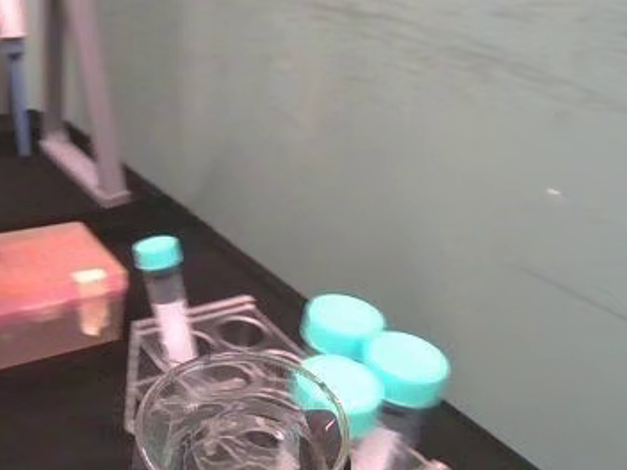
Prompt: distance from pixel column 620, row 84 to pixel column 191, row 52? Report lengths in centimeters. Reply in plain English.
Response: The actual distance between pixel column 620, row 84 and pixel column 191, row 52 is close to 66.1 centimetres.

Prompt: How far is pixel column 170, row 148 away from pixel column 113, row 95? Report lengths in centimeters. Reply in plain English.
Response: Straight-line distance, pixel column 170, row 148 to pixel column 113, row 95: 21.5 centimetres.

Prompt: How far back from the lens is pixel column 620, row 84? Report lengths in centimeters. Reply in plain English.
Response: The camera sees pixel column 620, row 84 at a depth of 63.4 centimetres.

